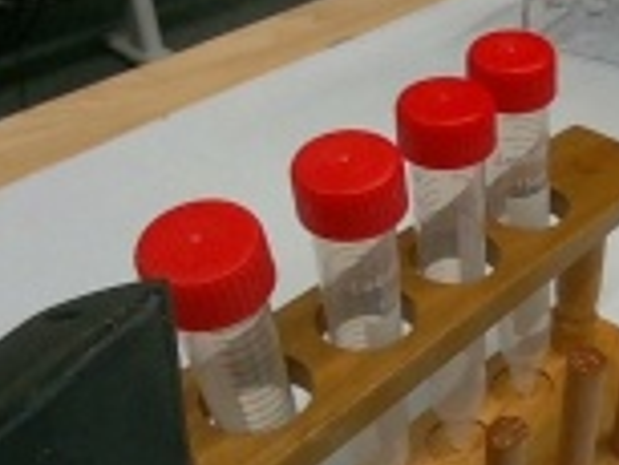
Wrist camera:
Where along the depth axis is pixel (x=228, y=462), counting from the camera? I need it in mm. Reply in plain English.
171 millimeters, roughly.
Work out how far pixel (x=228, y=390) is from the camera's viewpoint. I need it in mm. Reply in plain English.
167 millimeters, roughly.
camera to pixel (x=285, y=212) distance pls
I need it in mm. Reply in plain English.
Estimated at 392 millimeters.
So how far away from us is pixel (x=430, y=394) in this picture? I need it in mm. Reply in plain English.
The camera is 232 millimeters from pixel (x=430, y=394).
